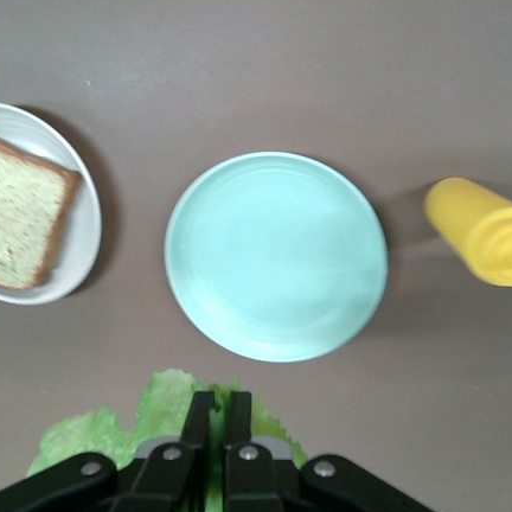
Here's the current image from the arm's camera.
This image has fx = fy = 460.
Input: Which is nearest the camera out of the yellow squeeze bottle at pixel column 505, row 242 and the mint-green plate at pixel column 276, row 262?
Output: yellow squeeze bottle
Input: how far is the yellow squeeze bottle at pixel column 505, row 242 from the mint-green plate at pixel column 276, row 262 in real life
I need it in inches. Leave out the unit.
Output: 8.5
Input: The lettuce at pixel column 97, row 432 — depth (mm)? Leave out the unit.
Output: 179
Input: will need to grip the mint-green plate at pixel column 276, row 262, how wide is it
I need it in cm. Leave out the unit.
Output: 19.9
